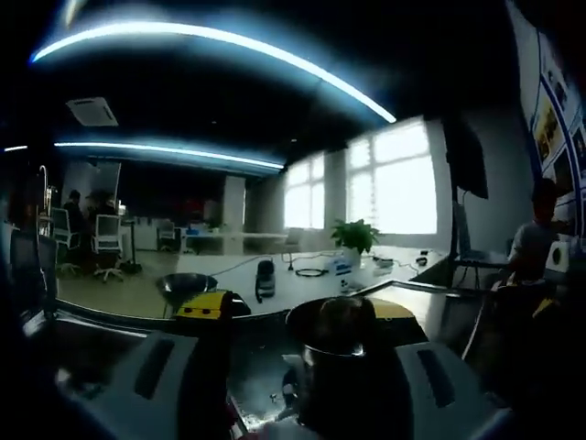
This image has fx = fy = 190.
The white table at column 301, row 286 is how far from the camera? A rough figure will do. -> 0.8 m.
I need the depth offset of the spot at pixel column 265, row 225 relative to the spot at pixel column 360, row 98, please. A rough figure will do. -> 4.0 m.
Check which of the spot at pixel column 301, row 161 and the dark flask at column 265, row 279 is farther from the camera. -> The spot at pixel column 301, row 161.
